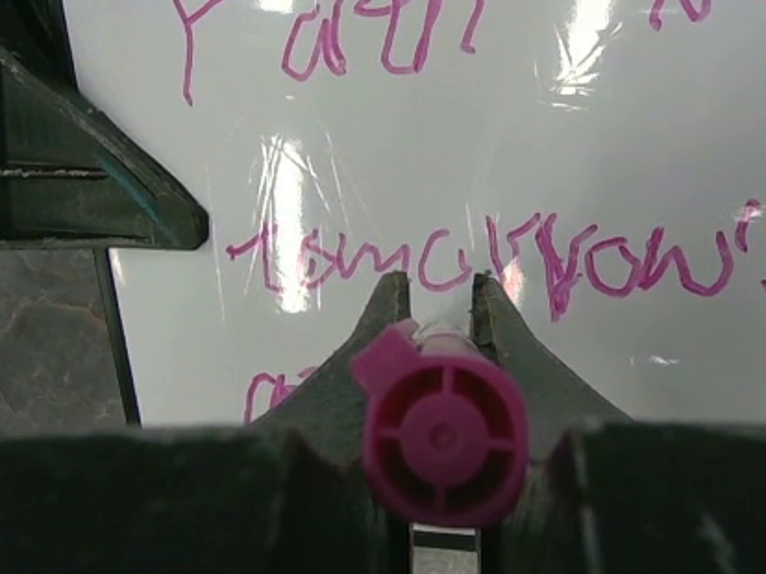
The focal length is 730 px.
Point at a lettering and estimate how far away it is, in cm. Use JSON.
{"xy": [620, 271], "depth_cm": 20.1}
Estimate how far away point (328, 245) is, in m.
0.223
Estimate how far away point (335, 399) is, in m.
0.088
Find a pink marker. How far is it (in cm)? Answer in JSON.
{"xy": [444, 421], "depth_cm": 6.1}
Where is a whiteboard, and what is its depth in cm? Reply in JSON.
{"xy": [700, 76], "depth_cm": 18.6}
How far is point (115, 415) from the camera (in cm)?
33.6
